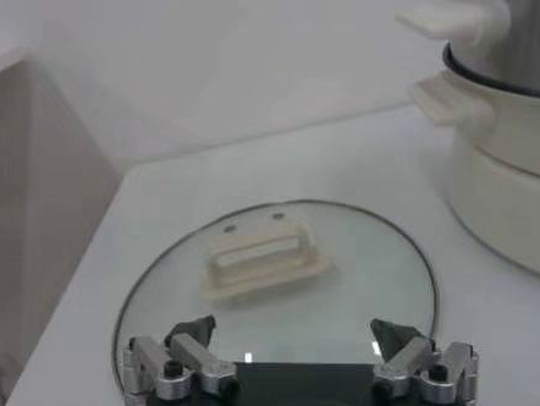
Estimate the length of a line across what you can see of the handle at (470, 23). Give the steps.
Physical size: about 6.8 cm
Edge pixels: (403, 23), (510, 23)
Size in pixels = 510 - 403 = 107 px
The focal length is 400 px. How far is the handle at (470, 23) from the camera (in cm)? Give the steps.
Distance from the camera = focal length * physical size / size in pixels = 400 * 6.8 / 107 = 25.4 cm
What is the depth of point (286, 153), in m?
0.57
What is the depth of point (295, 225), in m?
0.34
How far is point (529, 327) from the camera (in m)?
0.28
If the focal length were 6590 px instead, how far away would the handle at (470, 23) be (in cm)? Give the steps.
Distance from the camera = focal length * physical size / size in pixels = 6590 * 6.8 / 107 = 418.8 cm
